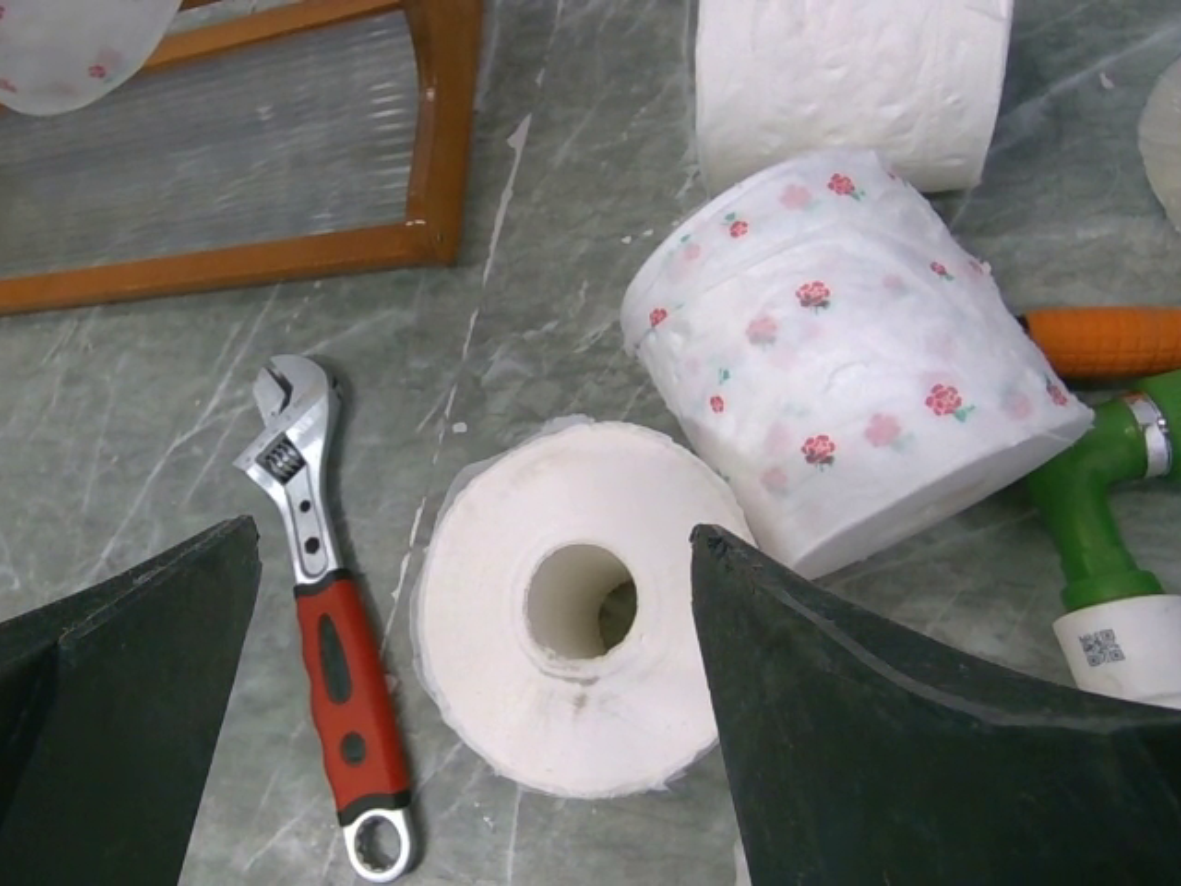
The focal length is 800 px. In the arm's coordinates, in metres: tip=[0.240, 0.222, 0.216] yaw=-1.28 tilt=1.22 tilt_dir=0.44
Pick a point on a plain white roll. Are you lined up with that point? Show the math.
Plain white roll: pixel (589, 724)
Going straight down, the gripper lands at: (642, 620)
Error right in the image ≈ -0.008 m
Error up in the image ≈ -0.033 m
Image right, in the arm's axes = (cos(yaw), sin(yaw)) = (cos(-1.28), sin(-1.28)) = (0.287, -0.958)
Image up, in the arm's axes = (-sin(yaw), cos(yaw)) = (0.958, 0.287)
Move = error right * image right + error up * image up = -0.008 * (0.287, -0.958) + (-0.033) * (0.958, 0.287) = (-0.034, -0.002) m
Goal = tip + move = (0.240, 0.222) + (-0.034, -0.002) = (0.206, 0.220) m
Distance to move = sqrt((-0.034)^2 + (-0.002)^2) = 0.034 m
Lined up (within 0.02 m)? 0.034 >= 0.02, so no
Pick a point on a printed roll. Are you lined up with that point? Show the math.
Printed roll: pixel (866, 397)
Going straight down, the gripper lands at: (642, 620)
Error right in the image ≈ 0.079 m
Error up in the image ≈ 0.057 m
Image right, in the arm's axes = (cos(yaw), sin(yaw)) = (cos(-1.28), sin(-1.28)) = (0.287, -0.958)
Image up, in the arm's axes = (-sin(yaw), cos(yaw)) = (0.958, 0.287)
Move = error right * image right + error up * image up = 0.079 * (0.287, -0.958) + 0.057 * (0.958, 0.287) = (0.077, -0.059) m
Goal = tip + move = (0.240, 0.222) + (0.077, -0.059) = (0.317, 0.163) m
Distance to move = sqrt(0.077^2 + (-0.059)^2) = 0.097 m
Lined up (within 0.02 m)? 0.097 >= 0.02, so no
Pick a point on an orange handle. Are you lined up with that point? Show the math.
Orange handle: pixel (1106, 342)
Going straight down, the gripper lands at: (642, 620)
Error right in the image ≈ 0.165 m
Error up in the image ≈ 0.095 m
Image right, in the arm's axes = (cos(yaw), sin(yaw)) = (cos(-1.28), sin(-1.28)) = (0.287, -0.958)
Image up, in the arm's axes = (-sin(yaw), cos(yaw)) = (0.958, 0.287)
Move = error right * image right + error up * image up = 0.165 * (0.287, -0.958) + 0.095 * (0.958, 0.287) = (0.138, -0.131) m
Goal = tip + move = (0.240, 0.222) + (0.138, -0.131) = (0.378, 0.091) m
Distance to move = sqrt(0.138^2 + (-0.131)^2) = 0.190 m
Lined up (within 0.02 m)? 0.190 >= 0.02, so no
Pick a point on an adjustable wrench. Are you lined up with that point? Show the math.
Adjustable wrench: pixel (296, 397)
Going straight down, the gripper lands at: (642, 620)
Error right in the image ≈ -0.180 m
Error up in the image ≈ 0.122 m
Image right, in the arm's axes = (cos(yaw), sin(yaw)) = (cos(-1.28), sin(-1.28)) = (0.287, -0.958)
Image up, in the arm's axes = (-sin(yaw), cos(yaw)) = (0.958, 0.287)
Move = error right * image right + error up * image up = -0.180 * (0.287, -0.958) + 0.122 * (0.958, 0.287) = (0.065, 0.207) m
Goal = tip + move = (0.240, 0.222) + (0.065, 0.207) = (0.305, 0.429) m
Distance to move = sqrt(0.065^2 + 0.207^2) = 0.217 m
Lined up (within 0.02 m)? 0.217 >= 0.02, so no
